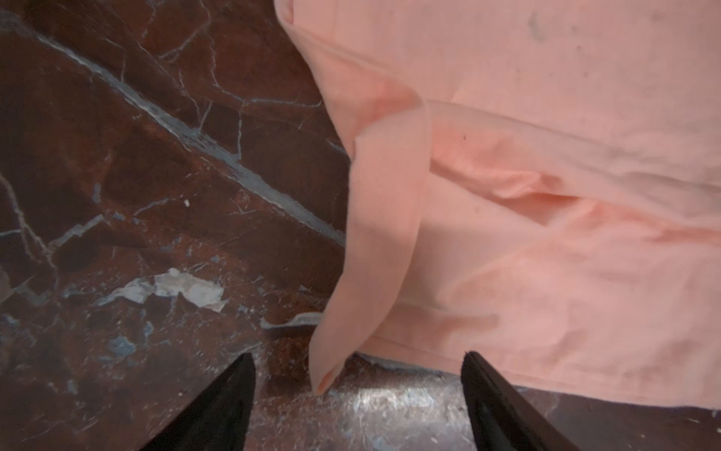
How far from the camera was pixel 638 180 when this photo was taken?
4.79 inches

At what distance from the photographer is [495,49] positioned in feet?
0.40

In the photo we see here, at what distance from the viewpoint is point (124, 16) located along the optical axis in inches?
4.57

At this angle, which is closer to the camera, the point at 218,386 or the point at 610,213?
the point at 218,386

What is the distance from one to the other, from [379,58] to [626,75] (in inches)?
4.79

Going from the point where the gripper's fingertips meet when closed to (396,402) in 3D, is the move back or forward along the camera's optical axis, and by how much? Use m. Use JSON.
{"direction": "forward", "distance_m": 0.022}

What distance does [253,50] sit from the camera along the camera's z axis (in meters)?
0.12

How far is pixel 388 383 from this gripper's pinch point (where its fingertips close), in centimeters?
3.1

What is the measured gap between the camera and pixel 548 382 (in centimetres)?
11.7

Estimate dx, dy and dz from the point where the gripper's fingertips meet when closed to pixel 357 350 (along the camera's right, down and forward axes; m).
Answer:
(0.000, 0.002, 0.020)

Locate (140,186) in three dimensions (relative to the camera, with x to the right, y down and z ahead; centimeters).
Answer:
(-9.9, -1.6, 11.4)

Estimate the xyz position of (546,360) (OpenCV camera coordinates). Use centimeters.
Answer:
(8.8, 5.9, 11.8)

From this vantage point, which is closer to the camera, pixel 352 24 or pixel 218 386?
pixel 218 386

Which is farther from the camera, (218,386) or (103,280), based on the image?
(103,280)

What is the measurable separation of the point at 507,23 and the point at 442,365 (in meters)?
0.15

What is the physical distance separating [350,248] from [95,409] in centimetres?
13.0

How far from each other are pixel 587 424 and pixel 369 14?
20.8 cm

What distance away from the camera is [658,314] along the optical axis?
12.0cm

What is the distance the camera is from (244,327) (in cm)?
11.4

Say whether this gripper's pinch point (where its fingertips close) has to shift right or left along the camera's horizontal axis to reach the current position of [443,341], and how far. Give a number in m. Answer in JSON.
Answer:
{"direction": "right", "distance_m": 0.040}

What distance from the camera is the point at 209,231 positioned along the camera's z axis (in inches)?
4.53

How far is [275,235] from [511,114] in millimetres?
123

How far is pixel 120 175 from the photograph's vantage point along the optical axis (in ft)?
0.38

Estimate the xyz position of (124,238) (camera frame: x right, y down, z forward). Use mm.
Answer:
(-106, 6, 113)

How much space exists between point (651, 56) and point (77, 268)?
0.939ft
